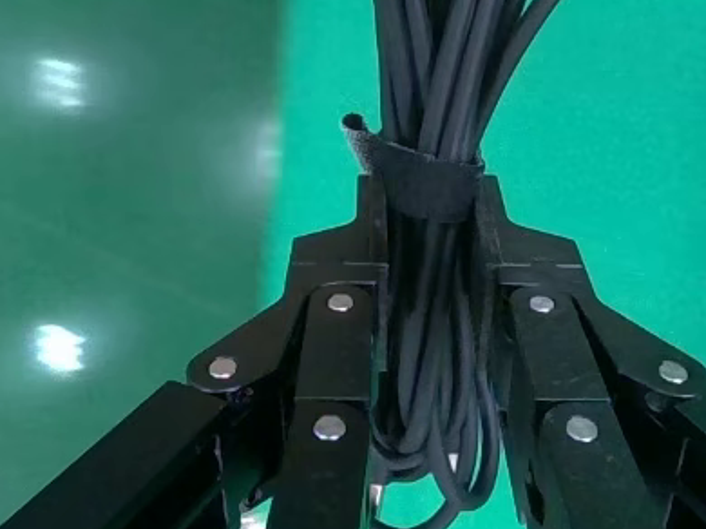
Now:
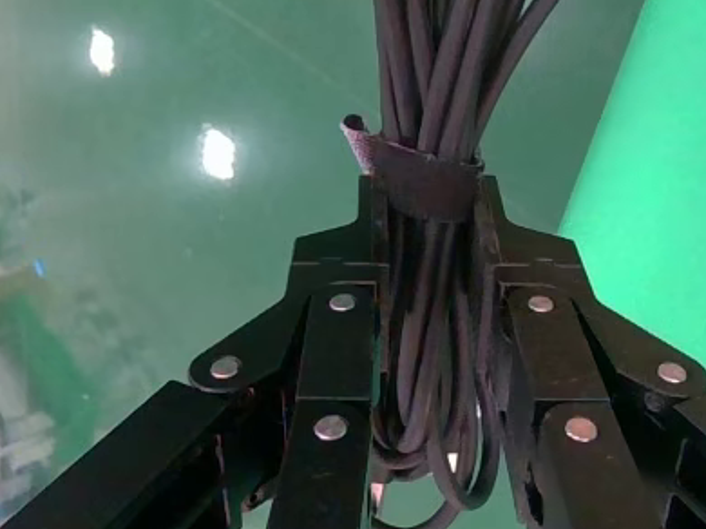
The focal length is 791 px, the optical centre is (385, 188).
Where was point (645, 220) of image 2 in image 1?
hidden
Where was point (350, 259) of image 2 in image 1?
on the gripper
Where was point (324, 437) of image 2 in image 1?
on the gripper
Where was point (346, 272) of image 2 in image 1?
on the gripper
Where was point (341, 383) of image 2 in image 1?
on the gripper
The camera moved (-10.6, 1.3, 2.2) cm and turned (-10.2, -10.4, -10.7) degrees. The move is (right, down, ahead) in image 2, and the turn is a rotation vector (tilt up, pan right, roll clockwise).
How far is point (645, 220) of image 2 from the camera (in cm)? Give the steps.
Match in image 1: hidden, so can't triangulate
Depth ~ 42.6 cm
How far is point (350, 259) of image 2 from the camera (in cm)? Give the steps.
Match in image 1: it moves with the camera, so can't triangulate
Depth ~ 13.6 cm
